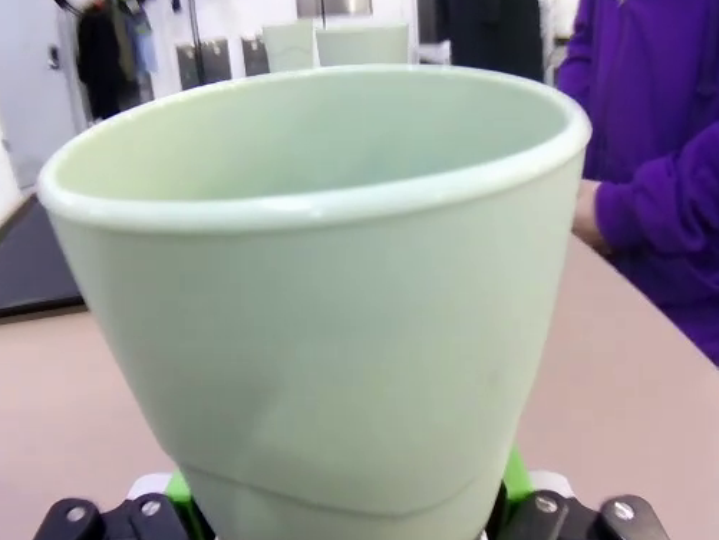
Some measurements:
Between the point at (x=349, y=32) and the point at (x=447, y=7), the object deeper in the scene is the point at (x=447, y=7).
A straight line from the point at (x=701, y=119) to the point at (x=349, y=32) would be 37.2 cm long.
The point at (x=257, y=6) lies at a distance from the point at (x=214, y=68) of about 58.1 cm.
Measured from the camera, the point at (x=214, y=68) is 370.2 cm away.
